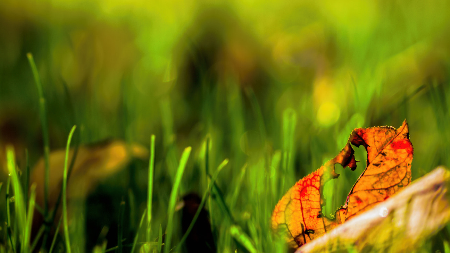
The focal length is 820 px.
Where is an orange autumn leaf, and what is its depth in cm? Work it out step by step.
Location: (364, 191)
Endpoints: (280, 230), (409, 140)
Span in pixels = √((409 - 280)² + (230 - 140)²) = 157 px
Real span ≈ 4.7 cm
Distance = focal length × real span / span in pixels = 820 × 4.7 / 157 = 24.5 cm
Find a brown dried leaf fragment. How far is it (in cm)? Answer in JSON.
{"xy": [396, 220], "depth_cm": 22.0}
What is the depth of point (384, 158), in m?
0.245
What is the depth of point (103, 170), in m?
0.282
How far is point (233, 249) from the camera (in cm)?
25.9
